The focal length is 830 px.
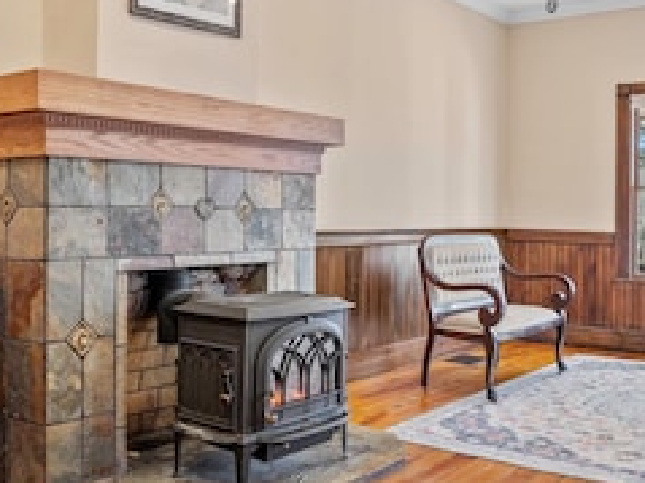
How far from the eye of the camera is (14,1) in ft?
11.9

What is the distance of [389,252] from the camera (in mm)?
6014

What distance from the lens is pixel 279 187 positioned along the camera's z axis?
4144 millimetres

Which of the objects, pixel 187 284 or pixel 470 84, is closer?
pixel 187 284

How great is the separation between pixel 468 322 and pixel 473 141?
2182mm

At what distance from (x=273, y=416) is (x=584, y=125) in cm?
485

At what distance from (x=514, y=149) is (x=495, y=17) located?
120cm

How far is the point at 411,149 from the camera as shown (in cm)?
629

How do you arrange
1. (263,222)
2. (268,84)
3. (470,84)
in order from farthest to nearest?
(470,84) → (268,84) → (263,222)

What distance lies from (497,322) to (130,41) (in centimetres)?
284

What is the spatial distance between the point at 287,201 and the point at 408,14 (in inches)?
105

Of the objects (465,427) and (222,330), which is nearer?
(222,330)

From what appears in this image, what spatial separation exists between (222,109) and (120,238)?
2.40ft

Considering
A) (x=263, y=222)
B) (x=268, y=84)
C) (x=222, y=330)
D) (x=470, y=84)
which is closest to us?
(x=222, y=330)

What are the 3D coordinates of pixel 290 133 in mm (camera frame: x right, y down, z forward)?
(-151, -525, 4019)

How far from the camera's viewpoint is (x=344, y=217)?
18.4ft

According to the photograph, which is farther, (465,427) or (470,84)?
(470,84)

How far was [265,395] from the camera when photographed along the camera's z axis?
3.30 metres

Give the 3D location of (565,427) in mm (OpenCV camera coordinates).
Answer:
(1296, 986, 4411)

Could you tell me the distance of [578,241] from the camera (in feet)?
23.6

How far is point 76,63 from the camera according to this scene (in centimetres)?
359

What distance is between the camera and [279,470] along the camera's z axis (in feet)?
11.6

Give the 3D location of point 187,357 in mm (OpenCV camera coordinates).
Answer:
(-557, 481, 3505)
